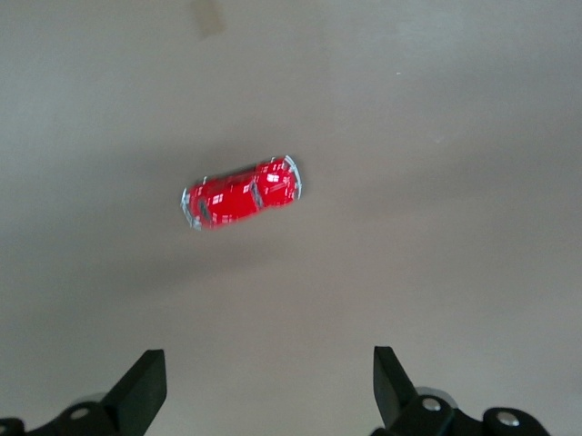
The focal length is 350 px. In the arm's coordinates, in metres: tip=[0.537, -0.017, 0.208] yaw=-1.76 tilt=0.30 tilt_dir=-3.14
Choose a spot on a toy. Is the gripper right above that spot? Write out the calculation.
Toy: pixel (241, 193)
Going straight down, the gripper lands at: (270, 206)
Gap right in the picture ≈ -0.026 m
Gap up in the picture ≈ 0.025 m
Picture right, in the arm's axes = (cos(yaw), sin(yaw)) = (cos(-1.76), sin(-1.76)) = (-0.188, -0.982)
Picture up, in the arm's axes = (-sin(yaw), cos(yaw)) = (0.982, -0.188)
Move = gap right · picture right + gap up · picture up = -0.026 · (-0.188, -0.982) + 0.025 · (0.982, -0.188) = (0.029, 0.021) m
New position = tip + move = (0.537, -0.017) + (0.029, 0.021) = (0.566, 0.004) m
Length of the move = √(0.029² + 0.021²) = 0.036 m
Lined up (within 0.02 m)? 0.036 ≥ 0.02, so no
